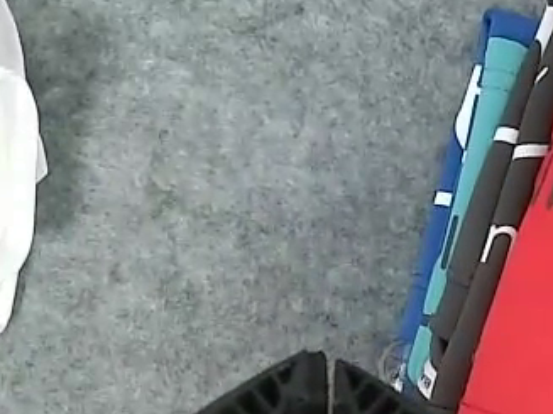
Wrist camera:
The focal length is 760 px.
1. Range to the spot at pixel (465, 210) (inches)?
9.7 in.
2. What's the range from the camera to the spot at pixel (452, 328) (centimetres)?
23.7 cm.
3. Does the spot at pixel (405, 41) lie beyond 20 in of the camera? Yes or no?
No.
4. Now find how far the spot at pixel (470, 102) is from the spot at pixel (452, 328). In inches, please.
3.3 in.
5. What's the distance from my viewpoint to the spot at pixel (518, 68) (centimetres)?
24.9 cm.
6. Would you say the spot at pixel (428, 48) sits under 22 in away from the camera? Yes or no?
Yes.
